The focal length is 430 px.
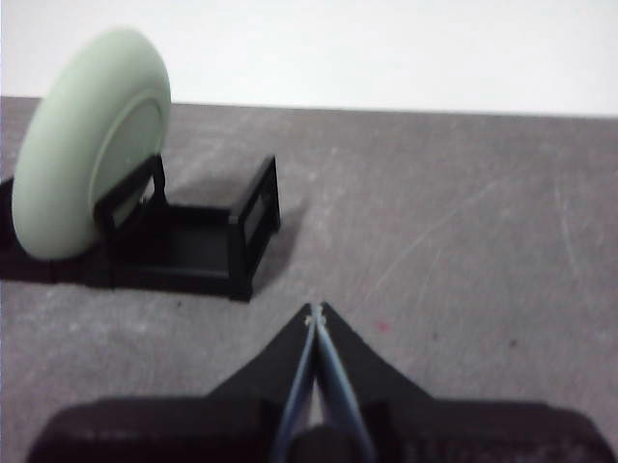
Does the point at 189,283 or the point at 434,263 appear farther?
the point at 434,263

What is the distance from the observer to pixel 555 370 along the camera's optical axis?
0.287 m

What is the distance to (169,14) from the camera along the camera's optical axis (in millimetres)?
741

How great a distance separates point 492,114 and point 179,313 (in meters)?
0.616

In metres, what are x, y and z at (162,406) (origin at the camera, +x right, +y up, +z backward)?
(-0.020, -0.023, -0.056)

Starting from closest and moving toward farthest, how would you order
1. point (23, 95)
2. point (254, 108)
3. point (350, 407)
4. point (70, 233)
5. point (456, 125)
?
point (350, 407) < point (70, 233) < point (456, 125) < point (254, 108) < point (23, 95)

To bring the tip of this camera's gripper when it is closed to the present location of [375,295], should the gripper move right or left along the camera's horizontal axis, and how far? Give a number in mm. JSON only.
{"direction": "right", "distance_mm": 46}

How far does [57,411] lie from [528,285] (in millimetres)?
351

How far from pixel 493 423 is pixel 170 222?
0.423m

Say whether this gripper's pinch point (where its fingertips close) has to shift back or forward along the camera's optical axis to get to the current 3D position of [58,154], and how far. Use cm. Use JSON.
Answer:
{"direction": "forward", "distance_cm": 14.8}

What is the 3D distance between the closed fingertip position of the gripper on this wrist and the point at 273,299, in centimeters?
23.2

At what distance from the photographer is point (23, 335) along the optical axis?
31.9 cm

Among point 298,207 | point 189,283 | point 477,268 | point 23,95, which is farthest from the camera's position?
point 23,95

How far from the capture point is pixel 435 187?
50.6 cm

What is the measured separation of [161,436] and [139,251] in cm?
37.7

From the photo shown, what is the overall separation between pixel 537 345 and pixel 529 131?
0.450 meters

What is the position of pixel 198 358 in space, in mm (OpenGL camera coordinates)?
(-81, -89, -300)

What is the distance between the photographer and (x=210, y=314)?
336 mm

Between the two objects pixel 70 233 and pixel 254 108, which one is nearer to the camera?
pixel 70 233

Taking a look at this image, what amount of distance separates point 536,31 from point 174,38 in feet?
1.943

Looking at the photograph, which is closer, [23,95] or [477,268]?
[477,268]

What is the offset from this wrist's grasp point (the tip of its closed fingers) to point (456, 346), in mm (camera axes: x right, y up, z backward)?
(96, -52, -182)

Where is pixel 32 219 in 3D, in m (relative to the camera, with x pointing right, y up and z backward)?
(-0.185, 0.007, -0.284)

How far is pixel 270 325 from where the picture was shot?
1.067 ft

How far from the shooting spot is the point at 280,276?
374mm

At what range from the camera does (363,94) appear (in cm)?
76.0

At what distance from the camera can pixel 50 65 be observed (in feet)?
2.683
